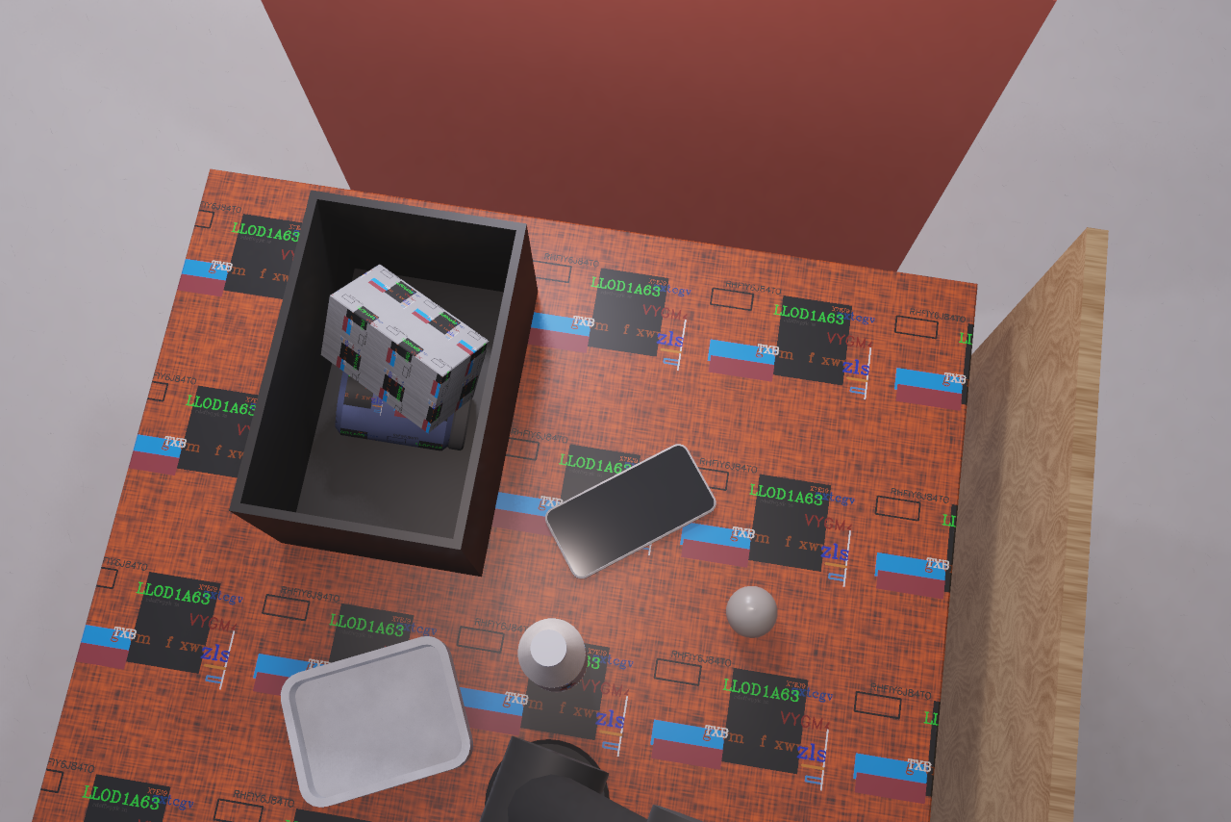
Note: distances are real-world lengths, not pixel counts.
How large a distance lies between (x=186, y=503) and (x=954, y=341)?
0.79 meters

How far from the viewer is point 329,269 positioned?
118.7 cm

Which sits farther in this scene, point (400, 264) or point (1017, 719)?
point (400, 264)

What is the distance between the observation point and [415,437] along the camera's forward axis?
1.16 metres

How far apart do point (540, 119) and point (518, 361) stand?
486 millimetres

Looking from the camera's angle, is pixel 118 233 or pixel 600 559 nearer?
pixel 600 559

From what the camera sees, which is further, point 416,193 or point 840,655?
point 416,193

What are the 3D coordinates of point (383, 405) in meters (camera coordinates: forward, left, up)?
(1.143, 0.216, 0.005)

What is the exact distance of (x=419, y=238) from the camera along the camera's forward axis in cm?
116.4

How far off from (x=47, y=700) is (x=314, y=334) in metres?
1.11

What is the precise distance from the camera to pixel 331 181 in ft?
7.11

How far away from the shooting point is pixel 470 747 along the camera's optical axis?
1.13 m

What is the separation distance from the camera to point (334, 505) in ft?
3.97

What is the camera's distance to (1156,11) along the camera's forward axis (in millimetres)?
2258

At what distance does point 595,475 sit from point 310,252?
13.66 inches

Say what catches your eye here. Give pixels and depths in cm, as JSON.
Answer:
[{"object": "bottle", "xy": [553, 655], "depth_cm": 101.7}, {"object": "ball", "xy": [751, 611], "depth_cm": 113.7}]

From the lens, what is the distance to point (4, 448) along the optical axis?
203.9cm

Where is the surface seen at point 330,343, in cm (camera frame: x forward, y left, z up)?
(112.0, 26.0, 6.2)
